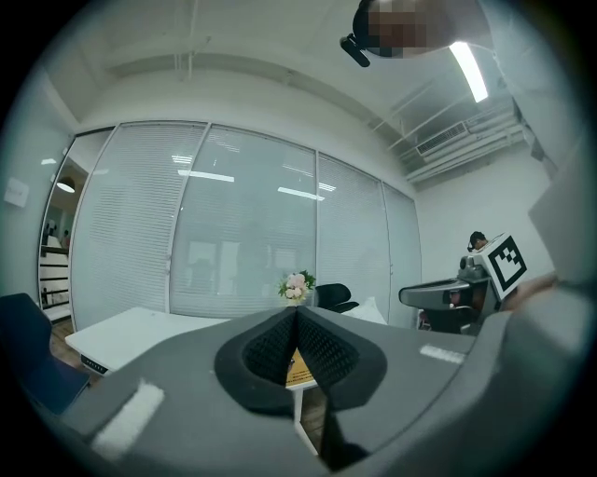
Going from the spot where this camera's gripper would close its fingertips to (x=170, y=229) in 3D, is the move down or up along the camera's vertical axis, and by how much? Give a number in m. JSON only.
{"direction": "up", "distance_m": 0.110}

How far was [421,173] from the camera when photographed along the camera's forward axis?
6.231 ft

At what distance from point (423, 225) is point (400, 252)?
104.1 centimetres

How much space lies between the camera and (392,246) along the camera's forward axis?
5.296 ft

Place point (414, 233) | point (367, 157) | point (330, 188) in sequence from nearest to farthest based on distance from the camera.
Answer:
1. point (330, 188)
2. point (367, 157)
3. point (414, 233)

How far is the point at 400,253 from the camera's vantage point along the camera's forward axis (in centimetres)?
168.1

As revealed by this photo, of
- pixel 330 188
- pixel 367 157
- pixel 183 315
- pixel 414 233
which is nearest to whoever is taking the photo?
pixel 183 315

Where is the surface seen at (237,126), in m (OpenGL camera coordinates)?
(-0.550, 1.015, -1.016)

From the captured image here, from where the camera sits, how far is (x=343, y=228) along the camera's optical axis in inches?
51.64

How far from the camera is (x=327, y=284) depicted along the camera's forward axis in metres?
1.107

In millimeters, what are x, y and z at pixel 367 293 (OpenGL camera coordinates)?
(728, -575, -1332)

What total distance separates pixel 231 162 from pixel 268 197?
419 millimetres

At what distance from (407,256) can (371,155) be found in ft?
5.200

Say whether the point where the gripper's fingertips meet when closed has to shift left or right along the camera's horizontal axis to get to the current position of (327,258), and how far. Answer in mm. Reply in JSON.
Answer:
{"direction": "right", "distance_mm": 246}

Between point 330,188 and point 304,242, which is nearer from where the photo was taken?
point 304,242

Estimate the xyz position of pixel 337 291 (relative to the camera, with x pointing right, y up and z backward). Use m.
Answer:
(0.305, -0.418, -1.049)

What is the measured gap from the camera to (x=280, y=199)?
1099 mm

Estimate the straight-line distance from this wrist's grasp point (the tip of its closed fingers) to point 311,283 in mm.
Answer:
707

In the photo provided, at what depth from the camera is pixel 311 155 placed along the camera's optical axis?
1.310 m

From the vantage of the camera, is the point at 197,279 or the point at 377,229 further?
the point at 377,229

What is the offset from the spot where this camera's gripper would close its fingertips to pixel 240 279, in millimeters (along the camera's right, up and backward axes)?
(-401, -223, -783)

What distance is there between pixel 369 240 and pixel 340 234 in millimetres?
430

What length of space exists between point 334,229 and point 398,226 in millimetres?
1204

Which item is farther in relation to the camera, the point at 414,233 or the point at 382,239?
the point at 414,233

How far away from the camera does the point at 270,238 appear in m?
1.021

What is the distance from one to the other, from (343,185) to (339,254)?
738mm

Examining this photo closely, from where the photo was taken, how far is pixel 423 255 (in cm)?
197.1
